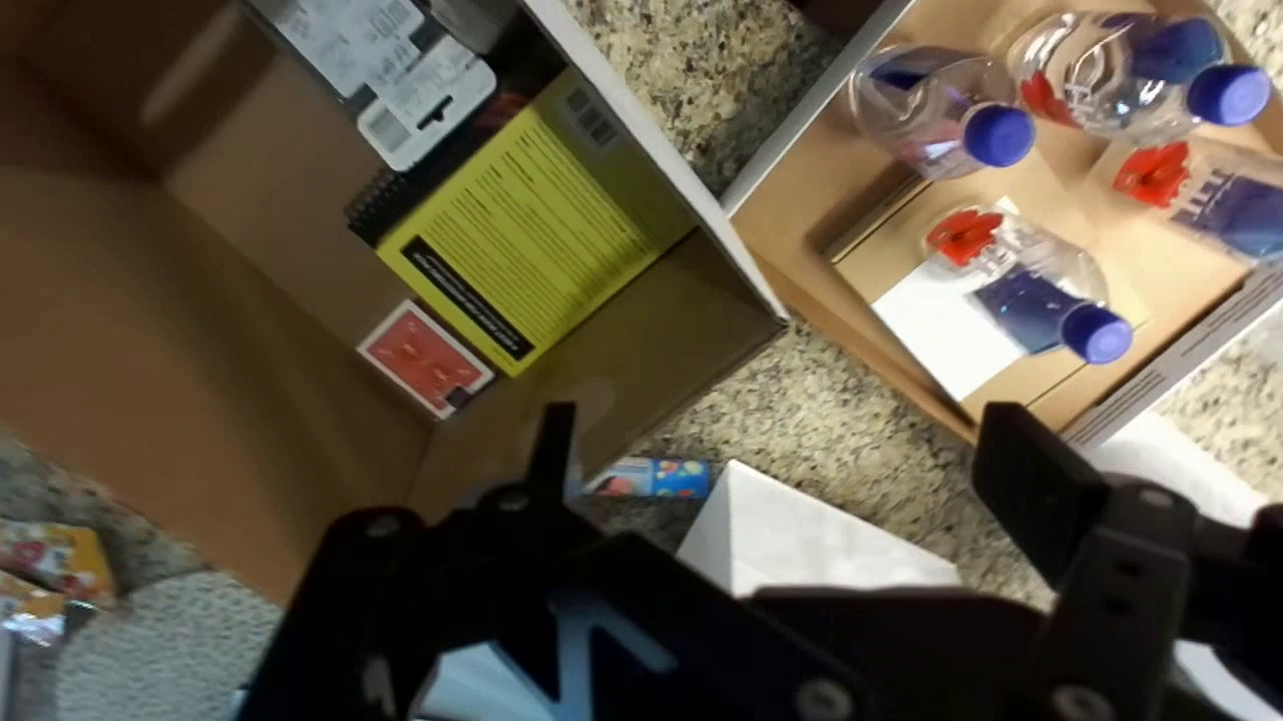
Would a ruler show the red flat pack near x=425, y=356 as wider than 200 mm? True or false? False.
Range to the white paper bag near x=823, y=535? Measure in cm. Approximately 62.3 cm.
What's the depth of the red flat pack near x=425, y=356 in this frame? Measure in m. Approximately 0.584 m.
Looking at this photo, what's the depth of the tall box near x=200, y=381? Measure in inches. Approximately 17.9 in.
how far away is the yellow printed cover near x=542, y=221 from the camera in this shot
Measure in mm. Approximately 525 mm.
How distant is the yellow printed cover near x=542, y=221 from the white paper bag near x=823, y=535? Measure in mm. Approximately 347 mm.
